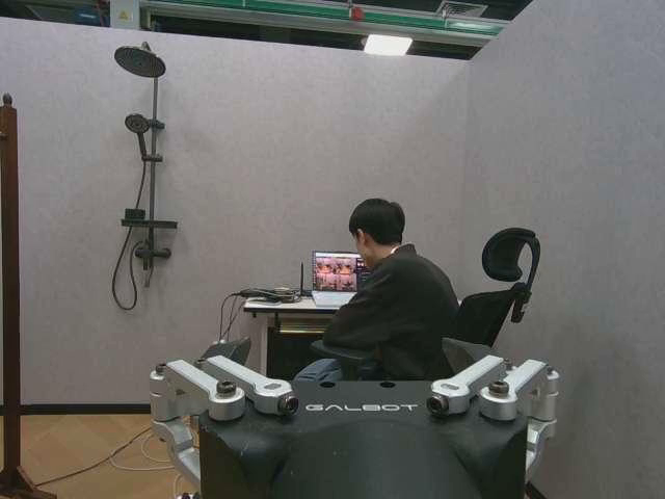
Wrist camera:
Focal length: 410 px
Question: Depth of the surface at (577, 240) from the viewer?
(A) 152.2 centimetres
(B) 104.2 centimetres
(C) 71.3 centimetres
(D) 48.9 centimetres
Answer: (A)

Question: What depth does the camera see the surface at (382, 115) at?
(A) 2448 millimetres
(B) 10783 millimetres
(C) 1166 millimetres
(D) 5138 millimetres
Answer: (A)

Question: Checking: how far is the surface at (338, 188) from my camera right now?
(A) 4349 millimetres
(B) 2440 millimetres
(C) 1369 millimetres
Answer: (B)

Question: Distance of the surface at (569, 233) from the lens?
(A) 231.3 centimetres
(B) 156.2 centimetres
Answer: (B)

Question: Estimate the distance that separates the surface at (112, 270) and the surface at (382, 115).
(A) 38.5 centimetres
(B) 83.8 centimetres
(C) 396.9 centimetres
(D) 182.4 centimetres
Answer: (D)

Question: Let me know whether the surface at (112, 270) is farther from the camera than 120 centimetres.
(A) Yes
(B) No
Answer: (A)

